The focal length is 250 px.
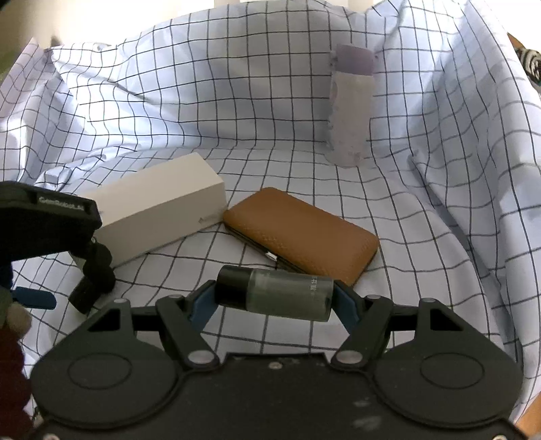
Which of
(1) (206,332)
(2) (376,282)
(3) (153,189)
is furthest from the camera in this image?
(3) (153,189)

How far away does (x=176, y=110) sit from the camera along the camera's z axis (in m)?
0.390

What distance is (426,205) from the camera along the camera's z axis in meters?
0.270

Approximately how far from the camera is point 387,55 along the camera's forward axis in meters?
0.307

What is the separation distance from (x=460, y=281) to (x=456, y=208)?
0.330ft

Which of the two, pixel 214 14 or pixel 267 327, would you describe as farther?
pixel 214 14

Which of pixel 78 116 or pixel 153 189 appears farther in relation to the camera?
pixel 78 116

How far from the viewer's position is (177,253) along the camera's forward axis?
24.0 cm

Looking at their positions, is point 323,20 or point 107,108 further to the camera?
point 107,108

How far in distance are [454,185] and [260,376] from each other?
1.092ft

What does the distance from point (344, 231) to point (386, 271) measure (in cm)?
5.5

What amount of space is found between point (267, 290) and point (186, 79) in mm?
399

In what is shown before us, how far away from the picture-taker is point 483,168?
0.220 meters

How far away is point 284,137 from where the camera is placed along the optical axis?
16.68 inches

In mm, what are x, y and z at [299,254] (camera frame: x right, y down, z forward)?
(19, 26, 214)

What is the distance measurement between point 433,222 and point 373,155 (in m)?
0.184

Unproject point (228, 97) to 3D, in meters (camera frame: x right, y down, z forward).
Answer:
(-0.083, -0.213, 0.387)

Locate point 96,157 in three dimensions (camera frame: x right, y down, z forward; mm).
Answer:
(-348, -126, 384)

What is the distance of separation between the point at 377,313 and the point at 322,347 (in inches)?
4.16

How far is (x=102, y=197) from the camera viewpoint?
0.744 feet

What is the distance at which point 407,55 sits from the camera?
30.1cm

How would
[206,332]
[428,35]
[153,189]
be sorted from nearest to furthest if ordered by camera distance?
[206,332], [153,189], [428,35]

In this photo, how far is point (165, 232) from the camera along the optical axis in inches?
9.35
